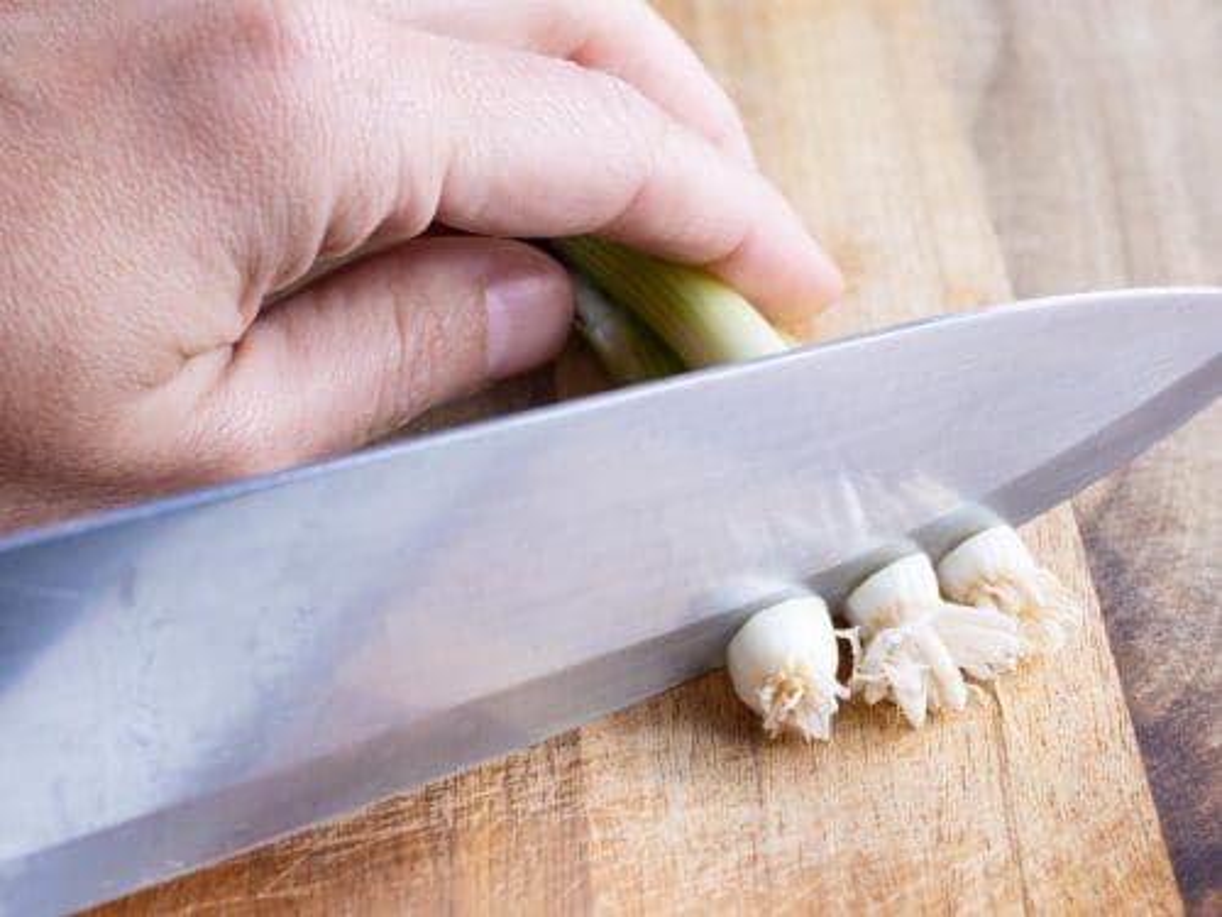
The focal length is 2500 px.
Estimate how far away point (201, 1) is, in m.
0.31
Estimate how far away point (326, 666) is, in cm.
30.8
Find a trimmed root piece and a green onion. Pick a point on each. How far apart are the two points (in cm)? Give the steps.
Trimmed root piece: at (925, 641), depth ≈ 32.8 cm
Green onion: at (675, 301), depth ≈ 35.5 cm
Gap across the image ≈ 5.6 cm
Depth gap = 35.5 - 32.8 = 2.7 cm
Straight-line distance = √(gap across the image² + depth gap²) = √(5.6² + 2.7²) = 6.2 cm
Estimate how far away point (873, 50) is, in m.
0.40
